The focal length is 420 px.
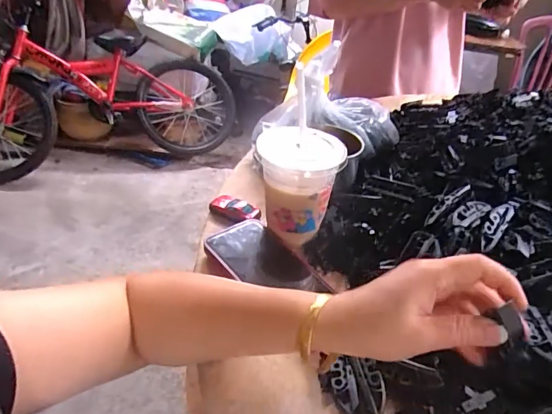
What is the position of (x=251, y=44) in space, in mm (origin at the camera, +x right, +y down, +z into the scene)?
(-119, -829, 2150)

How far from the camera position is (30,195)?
1666mm

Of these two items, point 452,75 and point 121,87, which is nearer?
point 452,75

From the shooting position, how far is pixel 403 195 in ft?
1.57

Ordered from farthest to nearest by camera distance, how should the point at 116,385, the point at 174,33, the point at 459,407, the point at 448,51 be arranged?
the point at 174,33
the point at 116,385
the point at 448,51
the point at 459,407

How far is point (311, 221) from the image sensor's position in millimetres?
458

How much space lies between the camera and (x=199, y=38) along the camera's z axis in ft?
6.46

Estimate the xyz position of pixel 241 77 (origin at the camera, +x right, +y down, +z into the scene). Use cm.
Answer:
(-17.9, -69.8, 226.7)

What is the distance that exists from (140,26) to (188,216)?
0.87m

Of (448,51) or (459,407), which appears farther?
(448,51)

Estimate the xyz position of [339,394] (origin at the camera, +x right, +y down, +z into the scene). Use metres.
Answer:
(0.052, 0.152, 0.333)

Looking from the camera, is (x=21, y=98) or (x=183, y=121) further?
(x=183, y=121)

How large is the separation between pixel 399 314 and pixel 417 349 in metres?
0.03

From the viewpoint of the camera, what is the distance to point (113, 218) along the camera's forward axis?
1.69 m

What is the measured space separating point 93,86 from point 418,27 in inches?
55.14

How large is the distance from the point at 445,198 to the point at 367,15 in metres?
0.59

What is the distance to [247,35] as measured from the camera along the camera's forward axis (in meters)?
2.12

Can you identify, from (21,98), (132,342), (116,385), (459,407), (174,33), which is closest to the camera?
(459,407)

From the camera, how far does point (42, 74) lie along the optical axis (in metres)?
1.74

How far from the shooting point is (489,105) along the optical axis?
1.789 feet

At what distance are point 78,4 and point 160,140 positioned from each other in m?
0.61

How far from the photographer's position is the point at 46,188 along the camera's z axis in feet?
5.71

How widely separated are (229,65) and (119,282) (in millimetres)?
2046
